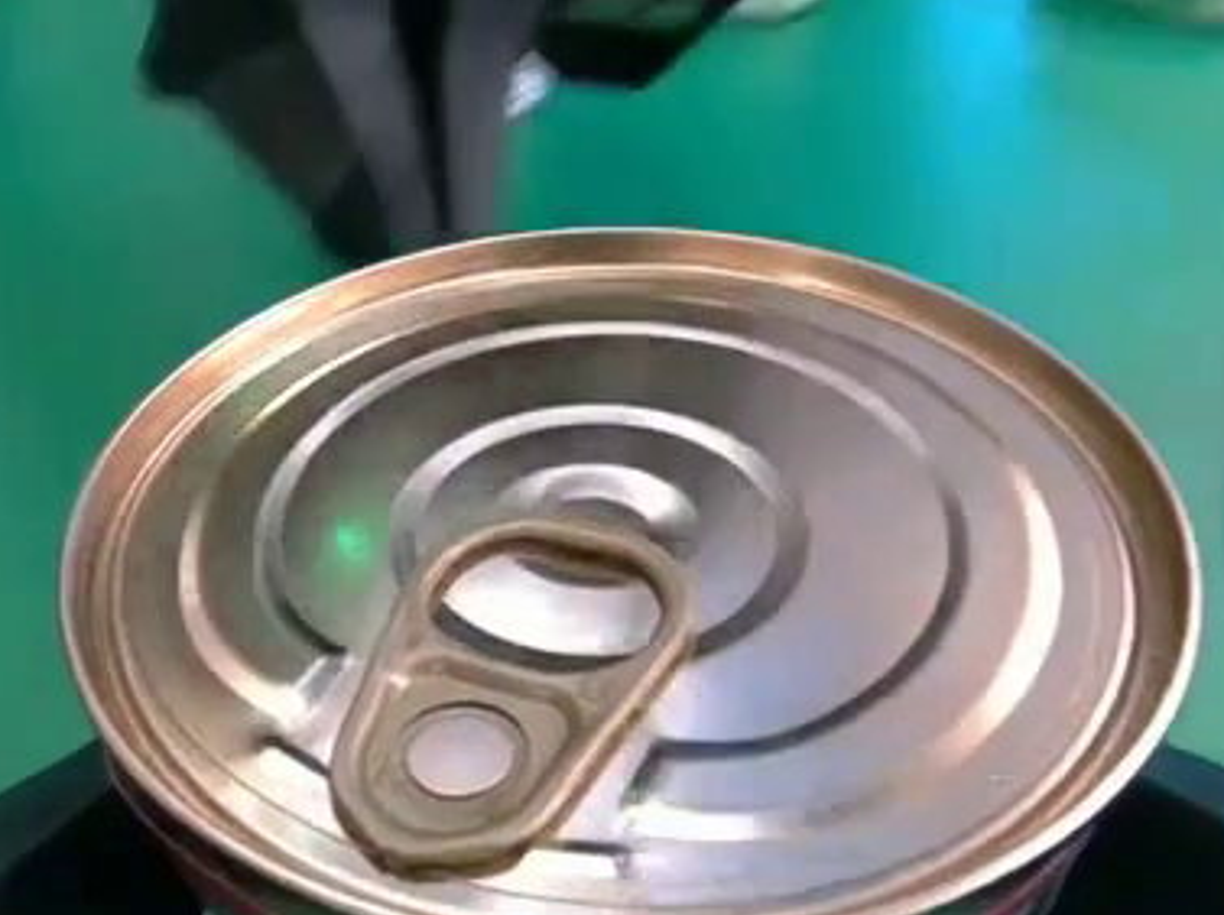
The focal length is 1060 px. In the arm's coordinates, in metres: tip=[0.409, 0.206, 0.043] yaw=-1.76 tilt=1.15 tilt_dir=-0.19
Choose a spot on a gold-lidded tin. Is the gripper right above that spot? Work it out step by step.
Gold-lidded tin: pixel (631, 624)
Going straight down, the gripper lands at: (611, 736)
Gap right in the image: about -0.001 m
Gap up in the image: about -0.009 m (measured parallel to the ground, though from here the point appears above the landing spot)
Image right, in the arm's axes = (cos(yaw), sin(yaw)) = (cos(-1.76), sin(-1.76)) = (-0.188, -0.982)
Image up, in the arm's axes = (-sin(yaw), cos(yaw)) = (0.982, -0.188)
Move = gap right * image right + gap up * image up = -0.001 * (-0.188, -0.982) + (-0.009) * (0.982, -0.188) = (-0.009, 0.003) m
New position = tip + move = (0.409, 0.206) + (-0.009, 0.003) = (0.400, 0.209) m
Length of the move = sqrt((-0.009)^2 + 0.003^2) = 0.009 m
Lined up (within 0.02 m)? 0.009 < 0.02, so yes
